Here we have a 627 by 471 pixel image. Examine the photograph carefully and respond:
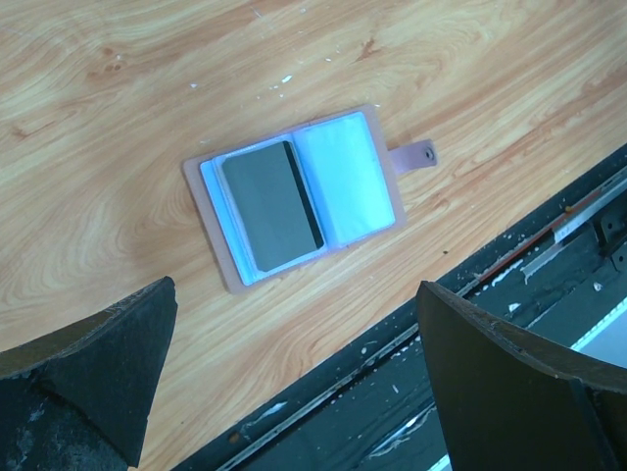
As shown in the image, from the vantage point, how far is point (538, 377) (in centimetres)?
7.7

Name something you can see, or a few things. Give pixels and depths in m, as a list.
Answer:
- matte grey card (271, 206): 0.313 m

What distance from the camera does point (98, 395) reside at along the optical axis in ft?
0.292

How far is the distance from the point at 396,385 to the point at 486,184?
0.199 m

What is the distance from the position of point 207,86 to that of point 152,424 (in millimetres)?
249

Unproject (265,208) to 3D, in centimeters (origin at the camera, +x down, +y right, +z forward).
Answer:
(-2.0, -3.6, 31.2)

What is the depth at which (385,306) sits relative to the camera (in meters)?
0.367

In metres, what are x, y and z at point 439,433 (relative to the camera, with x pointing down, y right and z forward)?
(0.183, 0.116, 0.391)

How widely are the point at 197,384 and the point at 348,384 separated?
0.423ft

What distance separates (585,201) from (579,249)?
50mm

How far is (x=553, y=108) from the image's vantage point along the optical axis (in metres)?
0.416

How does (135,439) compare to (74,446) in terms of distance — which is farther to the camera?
(135,439)

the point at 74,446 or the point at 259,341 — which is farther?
the point at 259,341

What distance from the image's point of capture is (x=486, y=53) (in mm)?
384

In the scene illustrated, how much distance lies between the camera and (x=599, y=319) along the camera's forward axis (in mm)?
456

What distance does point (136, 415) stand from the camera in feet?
0.363

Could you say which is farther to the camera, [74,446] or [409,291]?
[409,291]

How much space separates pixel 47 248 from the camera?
27.3 cm
